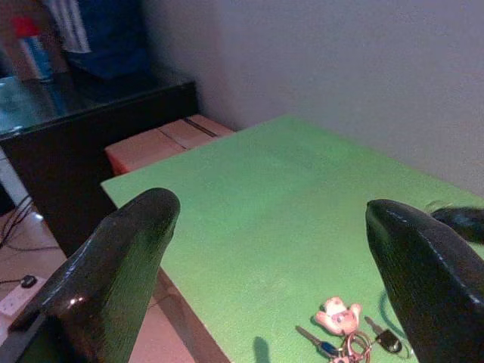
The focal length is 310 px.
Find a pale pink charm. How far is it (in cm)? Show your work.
Location: (340, 321)
Edges: (332, 333), (343, 303)
Apparent size = sqrt((343 - 332)^2 + (333 - 303)^2) = 32 px
Physical size ≈ 3.1 cm
Distance from the camera = focal length * physical size / apparent size = 310 * 3.1 / 32 = 30.0 cm
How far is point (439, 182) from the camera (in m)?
0.501
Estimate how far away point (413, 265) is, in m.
0.075
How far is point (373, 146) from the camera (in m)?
0.577
